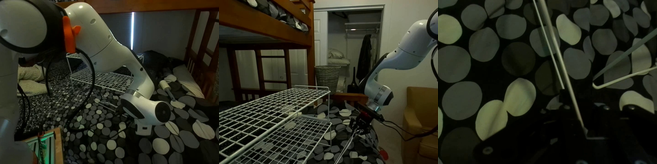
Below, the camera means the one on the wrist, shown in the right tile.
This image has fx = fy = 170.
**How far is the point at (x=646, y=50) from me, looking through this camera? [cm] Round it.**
Approximately 39 cm

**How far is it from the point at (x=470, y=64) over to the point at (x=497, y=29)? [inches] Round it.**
Approximately 3 in

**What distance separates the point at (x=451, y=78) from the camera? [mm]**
Approximately 231 mm

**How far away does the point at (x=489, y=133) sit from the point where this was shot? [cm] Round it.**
Approximately 22 cm

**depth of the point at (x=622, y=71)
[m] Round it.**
Approximately 0.34 m

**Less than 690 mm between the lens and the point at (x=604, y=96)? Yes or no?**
Yes

